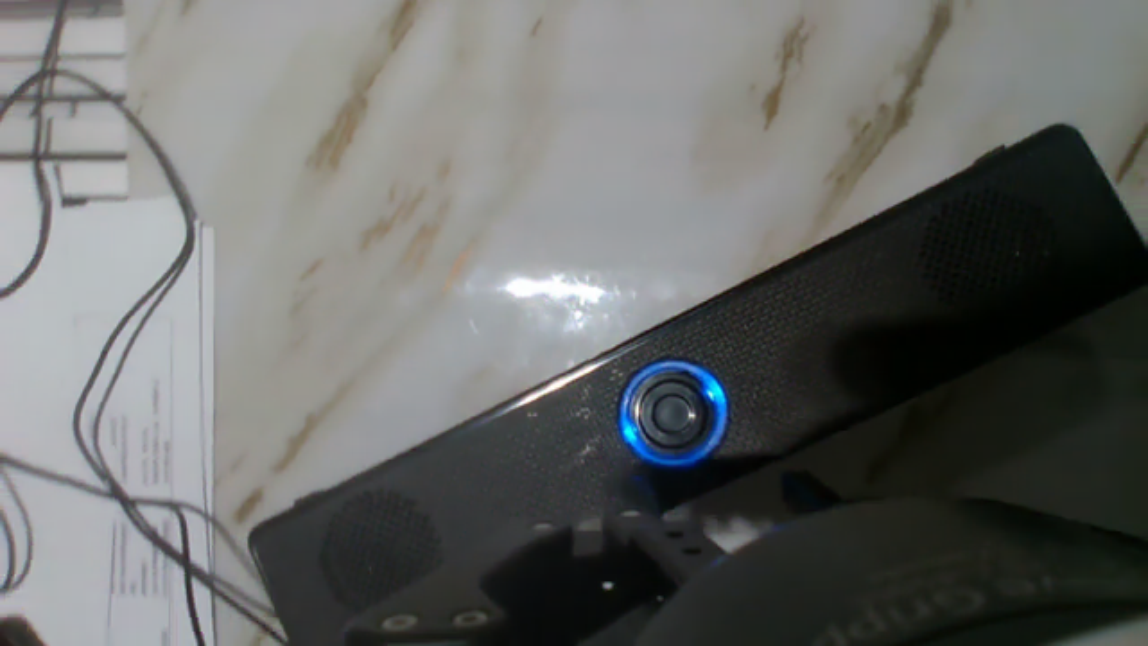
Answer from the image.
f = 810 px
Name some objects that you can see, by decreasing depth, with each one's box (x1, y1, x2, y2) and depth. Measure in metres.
- thin black cable: [0, 0, 68, 300], 0.364 m
- white paper sheet: [0, 199, 213, 646], 0.363 m
- black soundbar speaker: [251, 126, 1148, 646], 0.260 m

